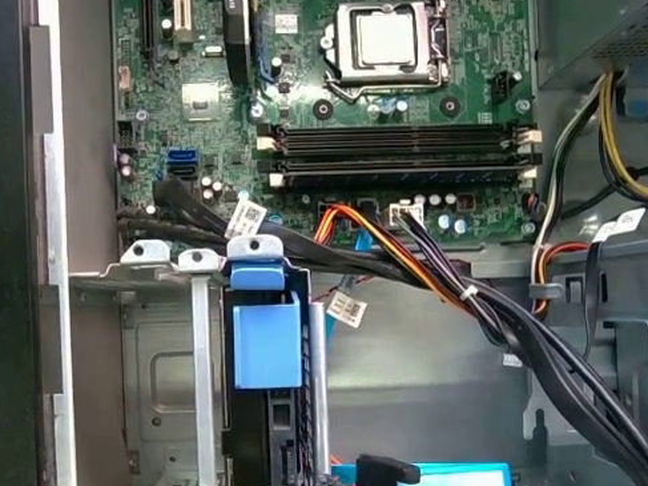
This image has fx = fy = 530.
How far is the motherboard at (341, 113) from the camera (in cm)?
31.0
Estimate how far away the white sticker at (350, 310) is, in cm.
27.3
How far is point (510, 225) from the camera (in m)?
0.31
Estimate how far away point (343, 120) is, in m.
0.30
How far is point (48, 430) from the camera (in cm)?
15.2
